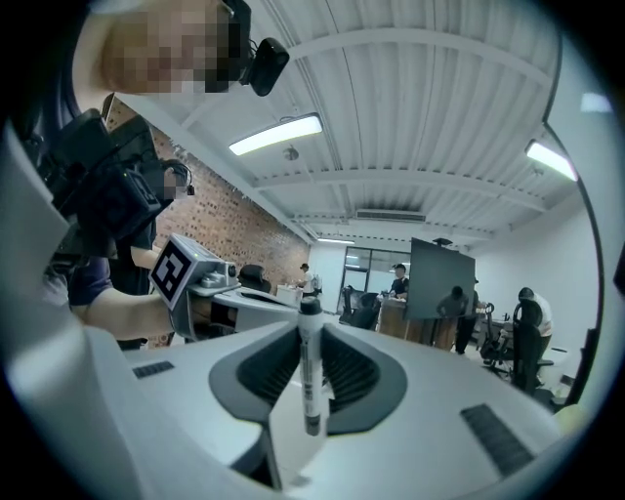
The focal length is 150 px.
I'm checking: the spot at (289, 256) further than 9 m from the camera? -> No.
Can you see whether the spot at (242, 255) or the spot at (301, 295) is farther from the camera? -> spot at (301, 295)
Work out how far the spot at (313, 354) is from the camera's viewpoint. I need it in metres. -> 0.09
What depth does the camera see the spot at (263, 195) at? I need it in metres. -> 3.10
